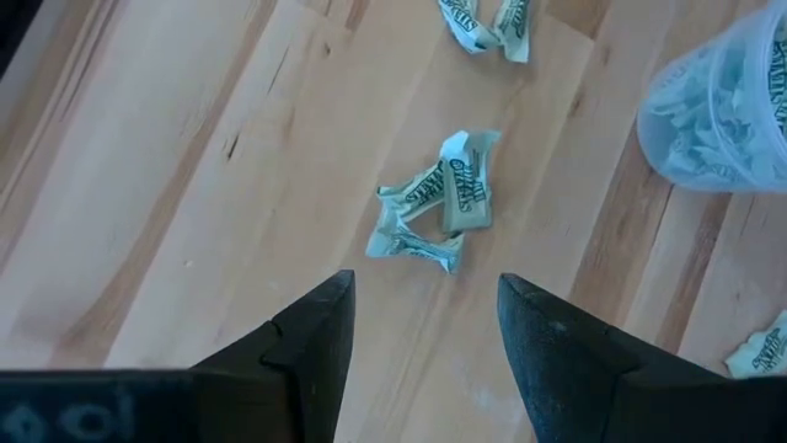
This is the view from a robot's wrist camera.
Input: Turning the picture a quarter turn clockwise, is the thin white packet at [758, 361] then below or above the green-and-white packet at [465, 149]?
Output: below
Input: Turning the picture a quarter turn counterclockwise, is the green-and-white packet at [465, 149] then below or above the thin white packet at [758, 361]?
Output: below
